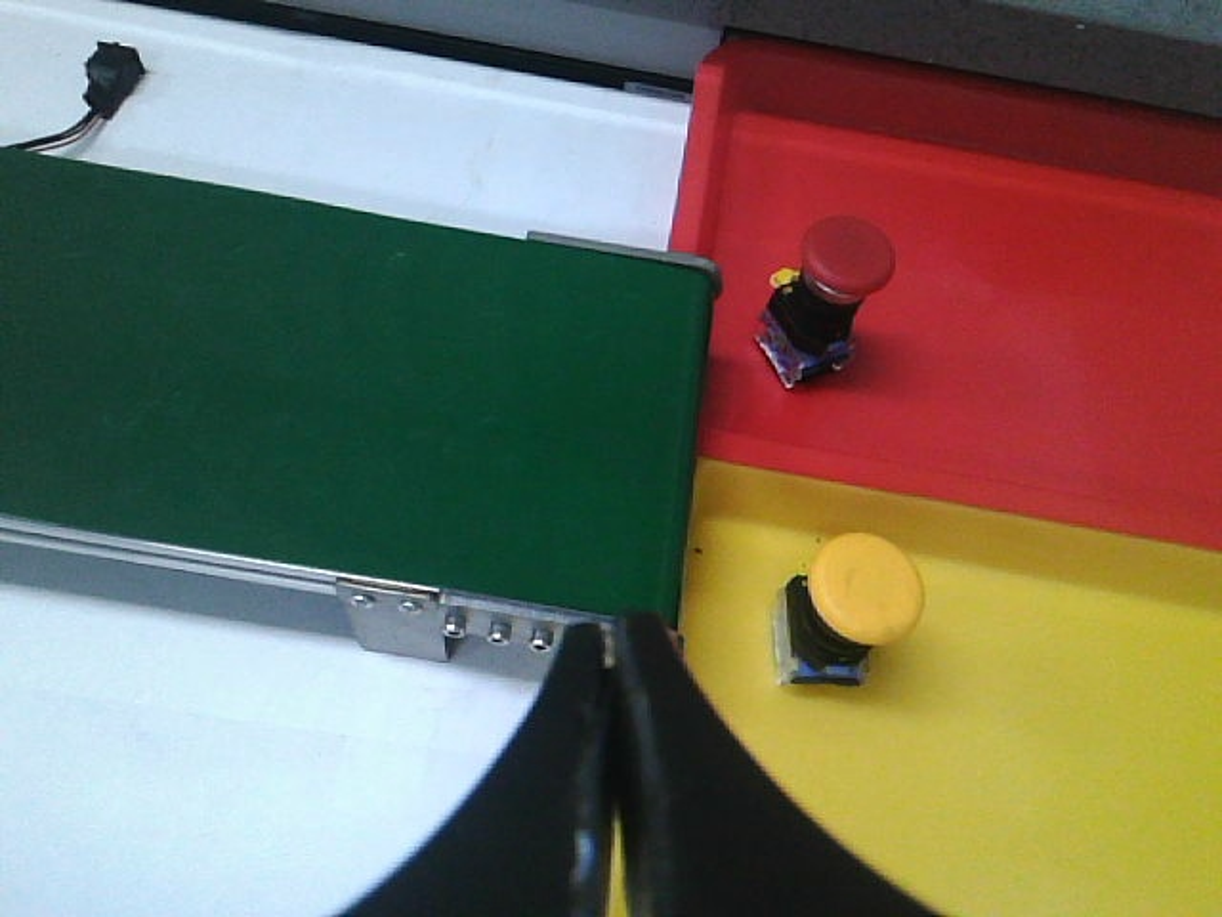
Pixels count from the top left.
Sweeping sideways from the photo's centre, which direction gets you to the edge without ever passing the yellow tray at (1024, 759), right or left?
left
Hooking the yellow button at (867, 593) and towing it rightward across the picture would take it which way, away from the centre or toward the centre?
away from the centre
